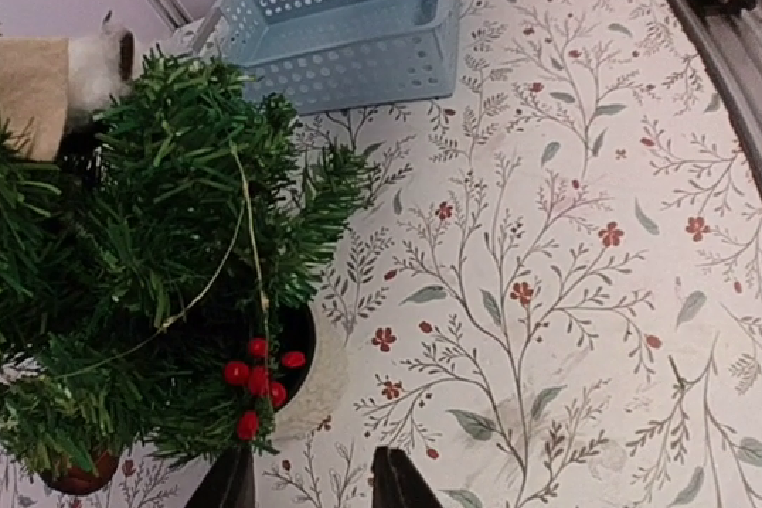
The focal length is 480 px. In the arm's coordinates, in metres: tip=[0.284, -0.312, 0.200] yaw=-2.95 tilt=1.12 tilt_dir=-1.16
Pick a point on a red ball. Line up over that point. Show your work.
Red ball: pixel (235, 371)
Where the gripper would land: (458, 498)
Error right in the picture ≈ -0.042 m
Error up in the picture ≈ 0.038 m
Picture right, in the arm's axes = (cos(yaw), sin(yaw)) = (cos(-2.95), sin(-2.95)) = (-0.982, -0.190)
Picture up, in the arm's axes = (-sin(yaw), cos(yaw)) = (0.190, -0.982)
Move = error right · picture right + error up · picture up = -0.042 · (-0.982, -0.190) + 0.038 · (0.190, -0.982) = (0.048, -0.029) m
Goal = tip + move = (0.284, -0.312) + (0.048, -0.029) = (0.332, -0.341) m
Length of the move = √(0.048² + (-0.029)²) = 0.056 m
Lined up to begin with (within 0.02 m)? 0.056 ≥ 0.02, so no
